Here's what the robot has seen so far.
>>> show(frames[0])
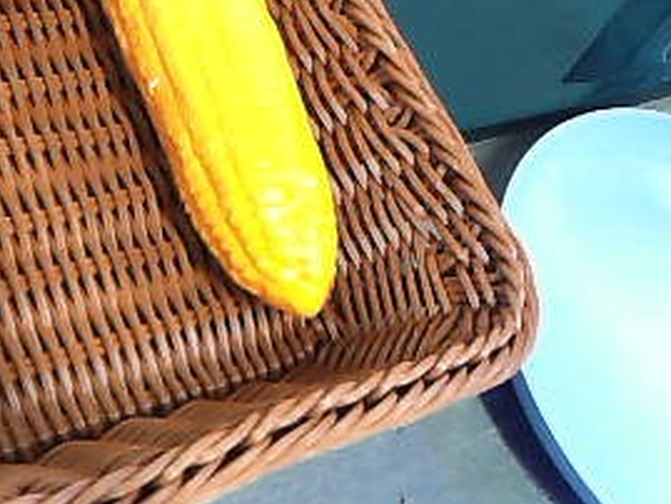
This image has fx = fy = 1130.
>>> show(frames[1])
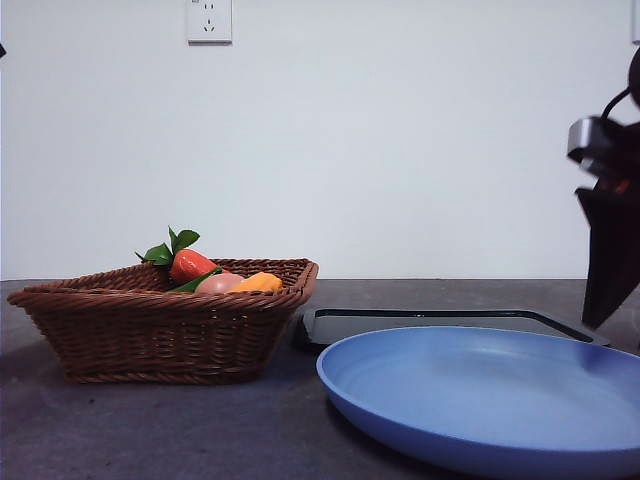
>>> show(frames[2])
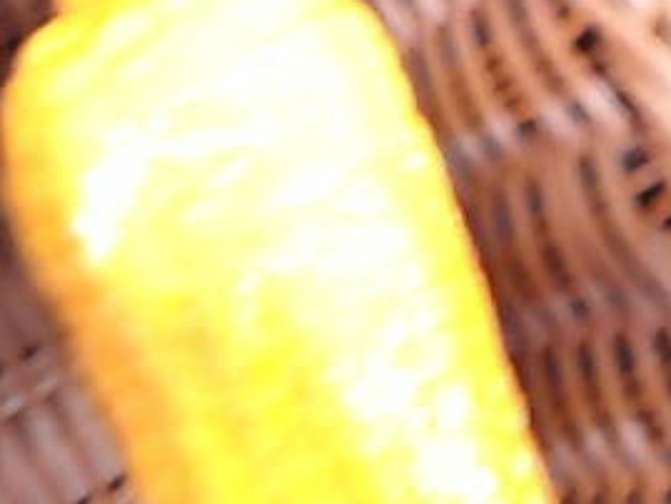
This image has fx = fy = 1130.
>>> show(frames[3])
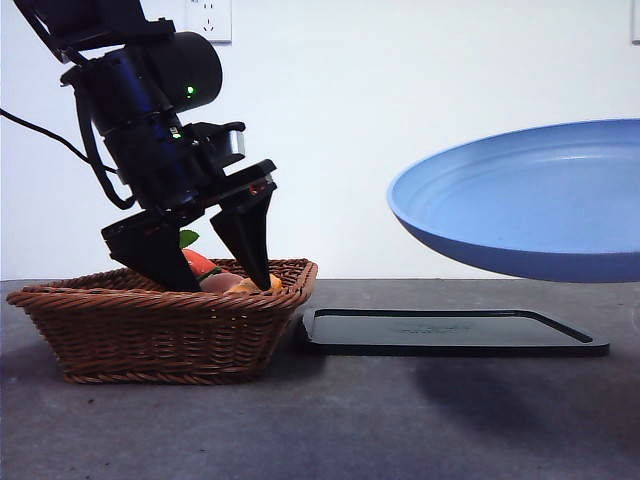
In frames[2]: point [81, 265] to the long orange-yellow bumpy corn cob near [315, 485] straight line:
3.3cm
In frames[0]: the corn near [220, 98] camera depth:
32.2cm
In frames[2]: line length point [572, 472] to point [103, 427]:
6.3cm
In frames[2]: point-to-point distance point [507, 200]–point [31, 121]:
5.9cm
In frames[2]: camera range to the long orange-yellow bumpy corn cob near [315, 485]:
11.6cm
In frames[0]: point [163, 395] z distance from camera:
31.5cm
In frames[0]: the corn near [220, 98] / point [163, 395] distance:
8.6cm
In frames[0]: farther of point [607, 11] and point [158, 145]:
Point [607, 11]
